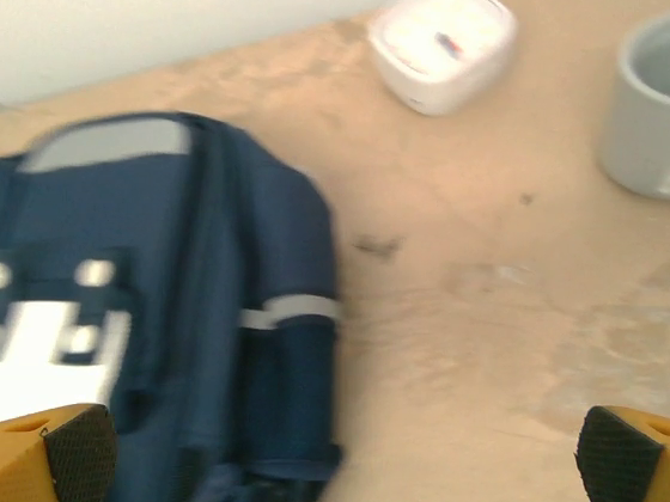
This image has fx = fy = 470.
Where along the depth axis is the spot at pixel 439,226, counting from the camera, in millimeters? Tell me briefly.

The camera is 301 mm from the spot at pixel 439,226.

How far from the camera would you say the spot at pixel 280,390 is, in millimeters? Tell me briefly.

225 mm or so.

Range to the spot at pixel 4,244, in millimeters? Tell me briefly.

Maybe 266 mm.

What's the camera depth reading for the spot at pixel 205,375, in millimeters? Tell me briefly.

Approximately 214 mm.

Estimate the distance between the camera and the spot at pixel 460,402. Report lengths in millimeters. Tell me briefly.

242 mm from the camera.

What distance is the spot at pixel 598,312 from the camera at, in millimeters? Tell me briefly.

The depth is 244 mm.

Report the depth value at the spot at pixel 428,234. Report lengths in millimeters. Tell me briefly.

300 mm or so.

